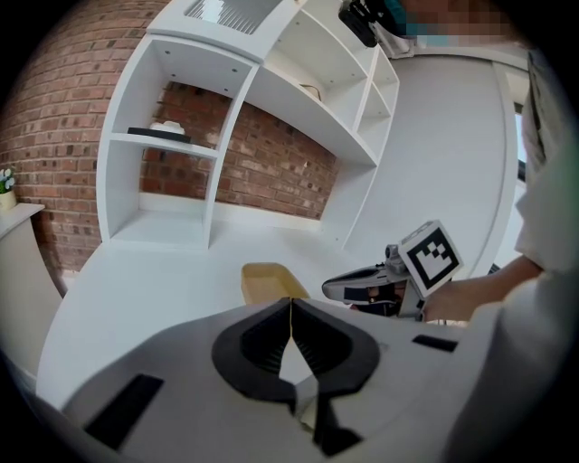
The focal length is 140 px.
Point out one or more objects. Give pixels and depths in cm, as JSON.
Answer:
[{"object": "container", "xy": [268, 279], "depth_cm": 32.3}]

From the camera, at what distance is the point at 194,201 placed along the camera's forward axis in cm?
48.1

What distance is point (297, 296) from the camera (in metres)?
0.281

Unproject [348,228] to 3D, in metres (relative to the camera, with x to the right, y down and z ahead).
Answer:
(0.350, -0.008, 0.769)

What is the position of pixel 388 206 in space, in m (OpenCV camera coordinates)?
(0.727, -0.170, 0.870)

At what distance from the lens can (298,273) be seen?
418 mm

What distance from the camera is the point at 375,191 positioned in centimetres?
95.0

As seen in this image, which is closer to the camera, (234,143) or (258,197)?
(234,143)

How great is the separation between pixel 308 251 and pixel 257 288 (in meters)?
0.347

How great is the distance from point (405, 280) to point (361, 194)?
0.696 meters

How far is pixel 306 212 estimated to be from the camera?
3.177ft

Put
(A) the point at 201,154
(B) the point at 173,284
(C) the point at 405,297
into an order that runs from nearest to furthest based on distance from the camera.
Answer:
(C) the point at 405,297 → (B) the point at 173,284 → (A) the point at 201,154

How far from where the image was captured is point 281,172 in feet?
2.389

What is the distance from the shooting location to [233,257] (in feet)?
1.228

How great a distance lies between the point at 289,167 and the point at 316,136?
0.229m

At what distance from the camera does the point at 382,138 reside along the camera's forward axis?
1.955 ft

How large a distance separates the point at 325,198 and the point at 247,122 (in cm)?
72.8

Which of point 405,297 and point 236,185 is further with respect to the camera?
point 236,185
